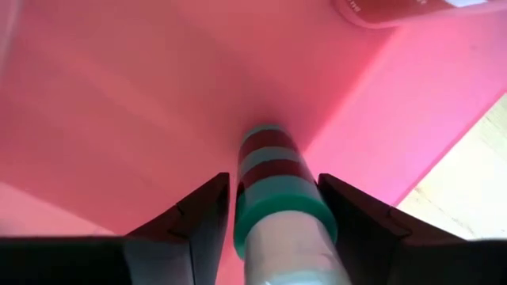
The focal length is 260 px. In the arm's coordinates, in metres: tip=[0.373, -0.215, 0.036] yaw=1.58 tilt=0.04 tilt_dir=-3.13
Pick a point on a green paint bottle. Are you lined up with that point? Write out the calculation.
Green paint bottle: at (273, 186)
Spot straight below the gripper: (269, 146)
Offset right in the image ≈ -0.004 m
Offset up in the image ≈ 0.013 m (as if seen from straight overhead; perspective puts the point's pixel below the landing spot)
Image right, in the arm's axes = (cos(yaw), sin(yaw)) = (cos(1.58), sin(1.58)) = (-0.009, 1.000)
Image up, in the arm's axes = (-sin(yaw), cos(yaw)) = (-1.000, -0.009)
Move = offset right × image right + offset up × image up = -0.004 × (-0.009, 1.000) + 0.013 × (-1.000, -0.009) = (-0.013, -0.004) m
Target = tip + move = (0.373, -0.215) + (-0.013, -0.004) = (0.360, -0.219) m
Length of the move = √((-0.013)² + (-0.004)²) = 0.014 m
Lined up (within 0.02 m)? 0.014 < 0.02, so yes
